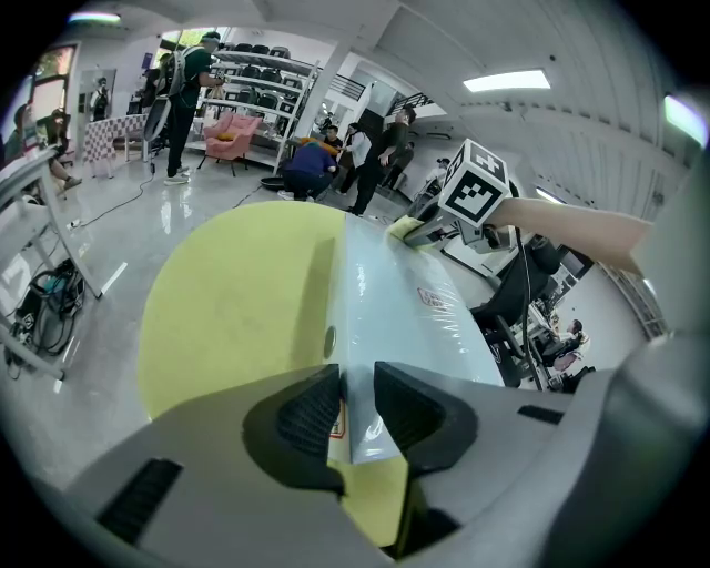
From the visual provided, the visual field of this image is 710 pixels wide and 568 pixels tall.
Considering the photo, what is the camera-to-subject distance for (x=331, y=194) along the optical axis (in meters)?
2.829

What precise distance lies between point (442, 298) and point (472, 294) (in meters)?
3.264

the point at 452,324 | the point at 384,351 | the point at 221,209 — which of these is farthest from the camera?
the point at 221,209

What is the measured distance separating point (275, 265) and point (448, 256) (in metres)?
4.135

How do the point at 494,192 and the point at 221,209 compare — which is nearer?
the point at 494,192

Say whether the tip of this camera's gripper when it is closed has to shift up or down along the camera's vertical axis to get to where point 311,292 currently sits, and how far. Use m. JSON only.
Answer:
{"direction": "up", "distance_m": 0.042}

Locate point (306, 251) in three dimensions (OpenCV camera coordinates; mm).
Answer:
(-73, -49, 251)

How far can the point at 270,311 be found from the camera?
0.526ft

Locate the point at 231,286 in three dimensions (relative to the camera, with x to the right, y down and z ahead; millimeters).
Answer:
(-129, 4, 153)

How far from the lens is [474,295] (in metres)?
2.723

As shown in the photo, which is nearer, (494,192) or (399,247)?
(494,192)

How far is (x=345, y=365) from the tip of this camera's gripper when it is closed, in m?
0.018

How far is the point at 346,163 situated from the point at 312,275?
18.623 ft

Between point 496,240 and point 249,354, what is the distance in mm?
360

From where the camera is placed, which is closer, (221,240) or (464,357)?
(464,357)

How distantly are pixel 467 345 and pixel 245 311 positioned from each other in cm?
22.9

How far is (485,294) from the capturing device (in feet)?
10.175

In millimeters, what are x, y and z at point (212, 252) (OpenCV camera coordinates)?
(-170, -37, 164)

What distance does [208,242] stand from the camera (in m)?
0.169

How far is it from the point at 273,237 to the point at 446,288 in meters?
0.264

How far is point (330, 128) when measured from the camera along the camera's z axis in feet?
7.529

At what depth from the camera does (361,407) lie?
10.4 cm

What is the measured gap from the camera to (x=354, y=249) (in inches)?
8.48

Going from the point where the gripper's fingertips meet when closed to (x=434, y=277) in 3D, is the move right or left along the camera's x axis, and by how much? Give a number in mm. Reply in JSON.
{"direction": "right", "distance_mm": 107}

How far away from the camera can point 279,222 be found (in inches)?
10.50

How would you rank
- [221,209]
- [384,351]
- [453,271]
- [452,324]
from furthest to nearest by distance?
[453,271], [221,209], [452,324], [384,351]

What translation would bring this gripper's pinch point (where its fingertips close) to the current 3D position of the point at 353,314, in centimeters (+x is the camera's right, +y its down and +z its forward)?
(-0.9, -2.9, 1.8)
